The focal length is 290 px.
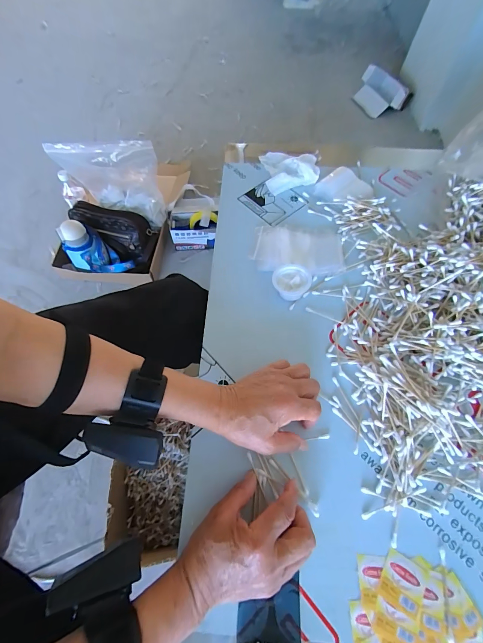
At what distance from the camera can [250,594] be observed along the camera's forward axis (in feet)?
0.877

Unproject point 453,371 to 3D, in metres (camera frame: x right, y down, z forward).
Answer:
(0.266, 0.063, 0.369)

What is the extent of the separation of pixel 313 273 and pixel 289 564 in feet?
1.158

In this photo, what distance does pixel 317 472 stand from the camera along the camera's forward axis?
341 mm

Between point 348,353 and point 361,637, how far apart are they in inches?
11.16

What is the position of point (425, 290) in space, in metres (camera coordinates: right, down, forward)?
(0.252, -0.042, 0.403)

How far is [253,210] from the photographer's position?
1.682ft

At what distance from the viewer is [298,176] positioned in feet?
1.729

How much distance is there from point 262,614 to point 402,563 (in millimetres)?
149

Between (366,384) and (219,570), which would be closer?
(219,570)

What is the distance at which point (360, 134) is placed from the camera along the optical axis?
1.442 metres

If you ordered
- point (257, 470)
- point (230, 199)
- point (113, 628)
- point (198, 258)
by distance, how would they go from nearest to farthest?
point (113, 628) → point (257, 470) → point (230, 199) → point (198, 258)

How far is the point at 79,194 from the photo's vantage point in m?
0.992

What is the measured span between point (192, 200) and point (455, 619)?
3.657 ft

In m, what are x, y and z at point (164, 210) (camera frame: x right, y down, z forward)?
(-0.256, -0.370, 0.983)

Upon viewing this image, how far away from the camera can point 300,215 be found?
512 mm

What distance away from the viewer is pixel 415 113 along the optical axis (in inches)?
52.21

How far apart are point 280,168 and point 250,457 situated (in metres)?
0.491

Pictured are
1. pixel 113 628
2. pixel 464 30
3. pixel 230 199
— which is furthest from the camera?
pixel 464 30

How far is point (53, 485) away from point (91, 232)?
2.309 feet

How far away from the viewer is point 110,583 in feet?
0.805

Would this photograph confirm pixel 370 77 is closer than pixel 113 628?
No
